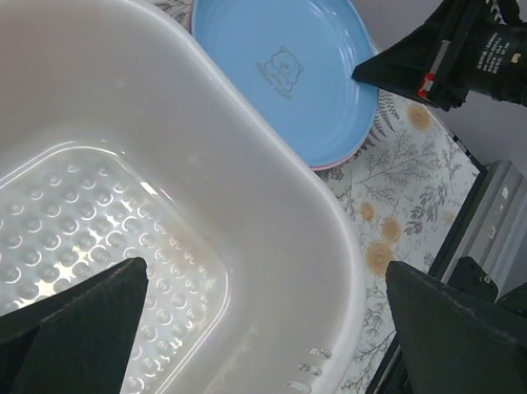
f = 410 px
How far must the arm move sideways so the gripper is aligned with the blue plate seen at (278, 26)? Report lengths in centimeters. Return JSON. Count right as positive.
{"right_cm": 0.9}
